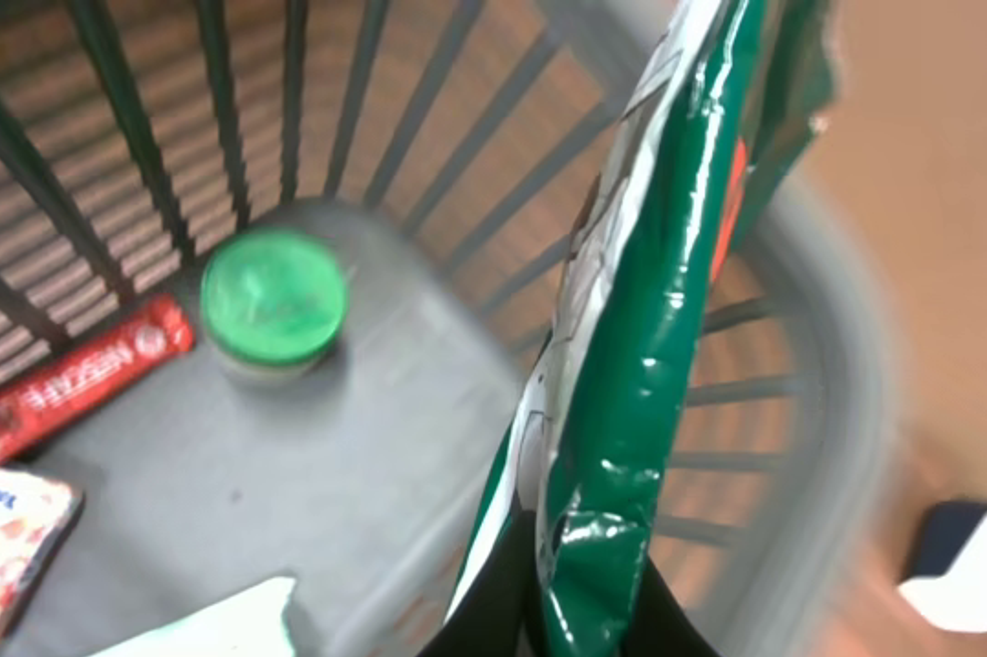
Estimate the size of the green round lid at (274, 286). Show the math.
Physical size ~ 6.4 cm
Edges: (274, 231), (274, 363)
Size in pixels = 363 - 231 = 132 px
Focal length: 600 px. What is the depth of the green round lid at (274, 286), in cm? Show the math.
Depth = focal length * physical size / size in pixels = 600 * 6.4 / 132 = 29.1 cm
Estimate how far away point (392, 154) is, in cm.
33.2
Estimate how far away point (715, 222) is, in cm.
6.6
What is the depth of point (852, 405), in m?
0.22
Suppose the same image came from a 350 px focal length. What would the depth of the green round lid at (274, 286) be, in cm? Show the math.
Depth = focal length * physical size / size in pixels = 350 * 6.4 / 132 = 17.0 cm
